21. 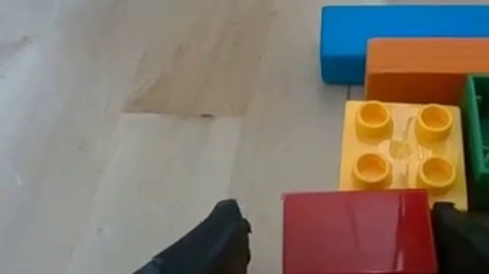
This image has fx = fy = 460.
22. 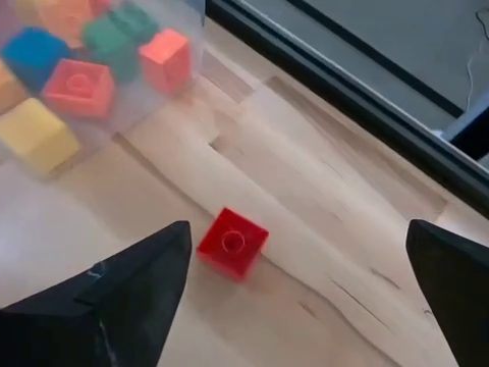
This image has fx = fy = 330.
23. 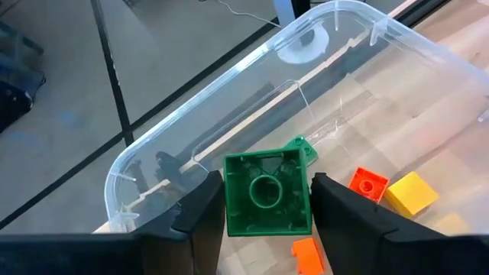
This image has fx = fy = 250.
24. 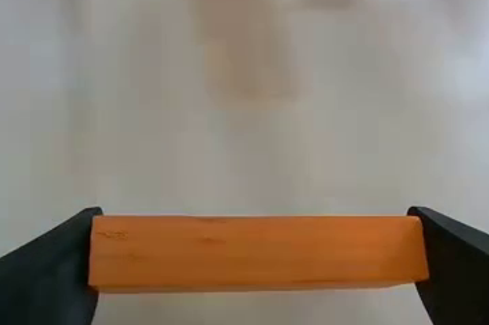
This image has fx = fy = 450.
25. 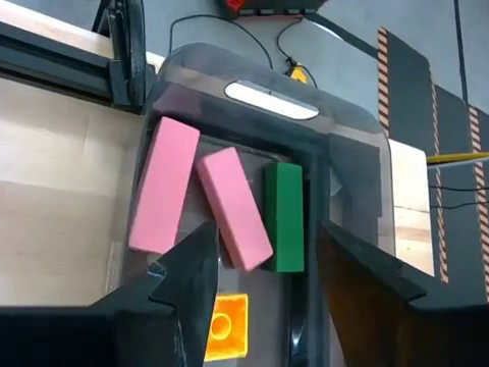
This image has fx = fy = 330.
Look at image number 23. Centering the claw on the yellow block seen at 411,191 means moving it 0.140m to the right and 0.067m down.
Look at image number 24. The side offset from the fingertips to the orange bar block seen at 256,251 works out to 0.004m to the left.
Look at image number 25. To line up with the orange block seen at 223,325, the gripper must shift left.
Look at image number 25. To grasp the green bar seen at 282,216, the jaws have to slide right.
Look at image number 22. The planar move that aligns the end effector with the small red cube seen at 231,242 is 0.036m to the left and 0.045m down.
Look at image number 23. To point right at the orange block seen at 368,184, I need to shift 0.111m to the right and 0.071m down.
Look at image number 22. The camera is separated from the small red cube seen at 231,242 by 0.192m.
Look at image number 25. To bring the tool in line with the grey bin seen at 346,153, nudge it right.
